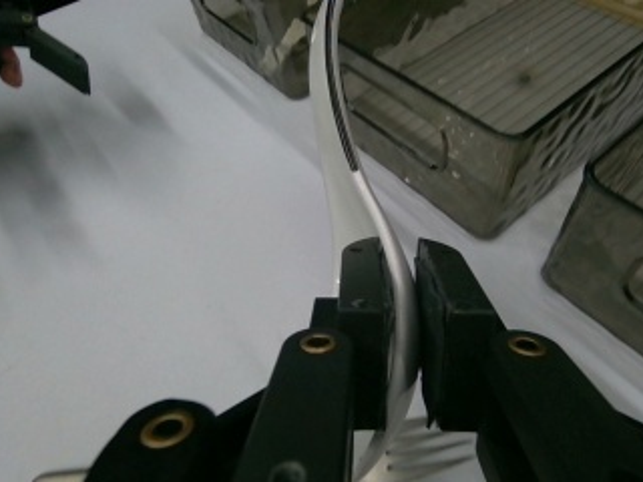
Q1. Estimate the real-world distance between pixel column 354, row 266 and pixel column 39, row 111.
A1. In the real scene, pixel column 354, row 266 and pixel column 39, row 111 are separated by 387mm, point to point.

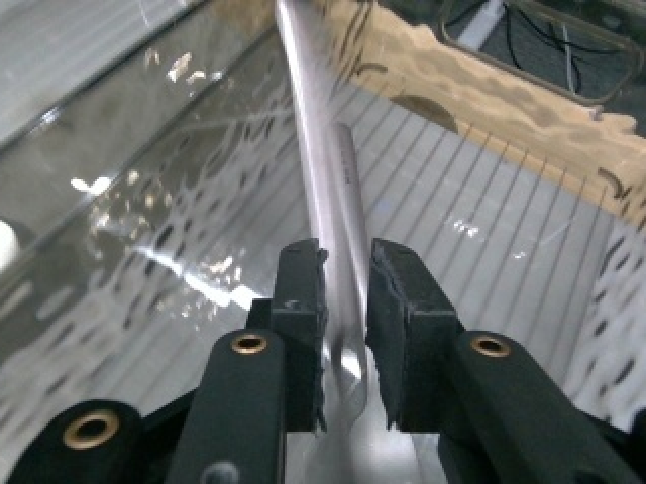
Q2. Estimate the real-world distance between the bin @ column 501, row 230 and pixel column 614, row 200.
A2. In the real scene, the bin @ column 501, row 230 and pixel column 614, row 200 are separated by 64mm, point to point.

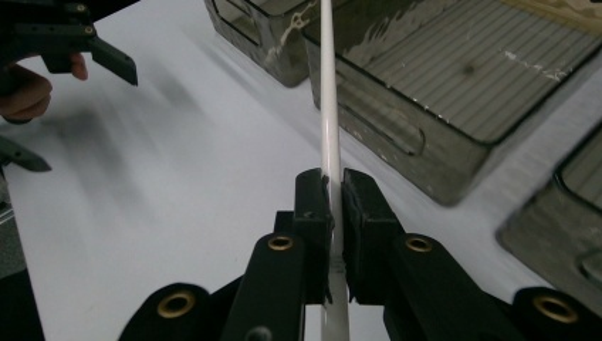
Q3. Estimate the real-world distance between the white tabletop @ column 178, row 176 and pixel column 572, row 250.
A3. In the real scene, the white tabletop @ column 178, row 176 and pixel column 572, row 250 are separated by 270mm, point to point.

